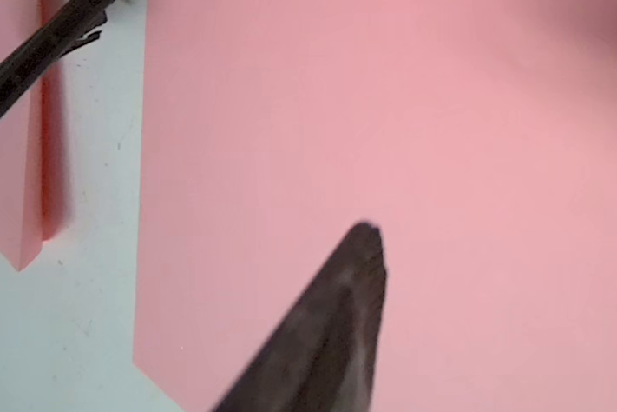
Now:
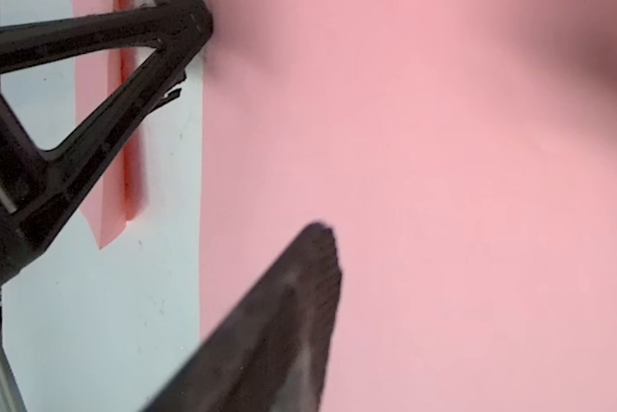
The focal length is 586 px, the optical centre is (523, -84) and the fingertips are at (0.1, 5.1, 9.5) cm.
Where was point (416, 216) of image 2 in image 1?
[393, 208]
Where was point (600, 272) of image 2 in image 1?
[577, 252]
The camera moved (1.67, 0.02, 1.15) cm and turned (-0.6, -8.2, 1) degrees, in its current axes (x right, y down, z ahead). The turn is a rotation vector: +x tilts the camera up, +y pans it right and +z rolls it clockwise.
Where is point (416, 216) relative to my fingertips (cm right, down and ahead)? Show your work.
Same point in image 1: (393, 208)
Lens distortion: small
With the camera's turn undone = (393, 208) rotated by (0.6, 8.2, -1) degrees = (484, 196)
Disparity in x = 484 − 416 = 68 px
Pixels from centre = 484 − 523 = -39 px
Depth = (focal length × move right − pixels from centre × move ahead) / disparity = (586 × 1.67 − (-39) × 1.15) / 68 = (978.62 − (-44.85)) / 68 = 1023.47 / 68 = 15.1 cm
Right of the camera ≈ -2.8 cm
Down from the camera ≈ 7.2 cm
From the fingertips = (right, down, depth) − fingertips = (-2.8, 7.2, 15.1) − (0.1, 5.1, 9.5) = (-2.9, 2.1, 5.6) cm
Between the fingers? no
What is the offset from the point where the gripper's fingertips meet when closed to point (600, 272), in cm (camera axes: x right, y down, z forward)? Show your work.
Same point in image 1: (577, 252)
Lens distortion: small
With the camera's turn undone = (577, 252) rotated by (0.6, 8.2, -1) degrees = (669, 250)
Disparity in x = 669 − 600 = 69 px
Pixels from centre = 669 − 523 = 146 px
Depth = (focal length × move right − pixels from centre × move ahead) / disparity = (586 × 1.67 − 146 × 1.15) / 69 = (978.62 − 167.9) / 69 = 810.72 / 69 = 11.7 cm
Right of the camera ≈ 1.6 cm
Down from the camera ≈ 6.6 cm
From the fingertips = (right, down, depth) − fingertips = (1.6, 6.6, 11.7) − (0.1, 5.1, 9.5) = (1.5, 1.5, 2.2) cm
Between the fingers? no
